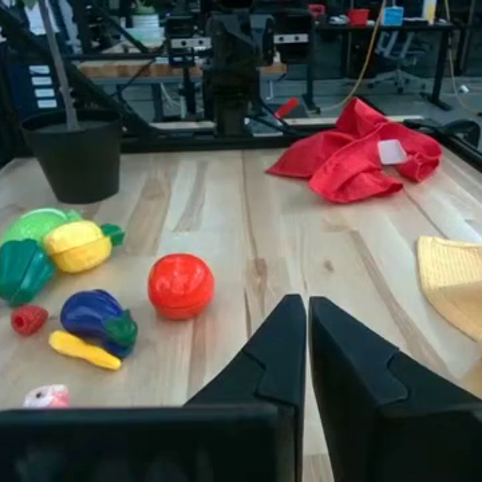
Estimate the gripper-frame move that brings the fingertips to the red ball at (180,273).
Move the gripper 3.4 inches to the left, 3.7 inches down and 8.8 inches forward.
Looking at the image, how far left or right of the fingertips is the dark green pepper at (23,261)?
8.8 inches to the left or so.
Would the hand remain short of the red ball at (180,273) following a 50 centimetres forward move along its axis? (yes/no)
no
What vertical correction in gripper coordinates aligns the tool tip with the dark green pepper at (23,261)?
Go 3.6 inches down.
